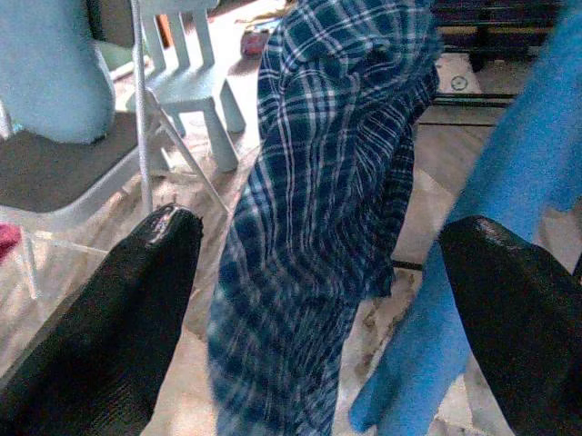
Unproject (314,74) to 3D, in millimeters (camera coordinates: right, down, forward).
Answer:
(12, -69, 184)

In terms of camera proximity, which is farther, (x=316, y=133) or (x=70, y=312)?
(x=316, y=133)

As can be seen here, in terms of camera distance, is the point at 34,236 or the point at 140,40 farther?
the point at 34,236

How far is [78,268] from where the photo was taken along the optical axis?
1065mm

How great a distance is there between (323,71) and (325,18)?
26 millimetres

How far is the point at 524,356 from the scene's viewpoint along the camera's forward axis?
69 mm

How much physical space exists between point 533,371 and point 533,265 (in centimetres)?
1.9

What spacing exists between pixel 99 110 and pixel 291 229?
28.00 inches

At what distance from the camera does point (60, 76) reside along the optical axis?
27.84 inches

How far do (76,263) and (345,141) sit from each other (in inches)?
43.67

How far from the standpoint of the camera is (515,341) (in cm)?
7.1

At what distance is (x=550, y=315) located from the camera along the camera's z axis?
0.062 meters

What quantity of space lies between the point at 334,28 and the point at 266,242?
0.367ft

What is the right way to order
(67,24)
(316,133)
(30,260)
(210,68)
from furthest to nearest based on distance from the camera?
1. (210,68)
2. (30,260)
3. (67,24)
4. (316,133)

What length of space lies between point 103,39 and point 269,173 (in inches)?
28.34

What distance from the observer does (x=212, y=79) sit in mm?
1192

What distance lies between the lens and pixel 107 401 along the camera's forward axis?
60mm

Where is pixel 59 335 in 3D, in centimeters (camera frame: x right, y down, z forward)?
(-3.5, 1.9, 5.6)

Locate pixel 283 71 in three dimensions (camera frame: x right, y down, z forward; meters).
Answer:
(-0.004, -0.075, 0.194)

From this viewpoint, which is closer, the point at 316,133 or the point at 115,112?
the point at 316,133

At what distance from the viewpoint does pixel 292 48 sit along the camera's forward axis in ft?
0.620

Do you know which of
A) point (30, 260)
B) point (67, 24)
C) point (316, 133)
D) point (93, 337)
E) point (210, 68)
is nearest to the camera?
point (93, 337)

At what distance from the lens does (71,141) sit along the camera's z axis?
2.574 ft
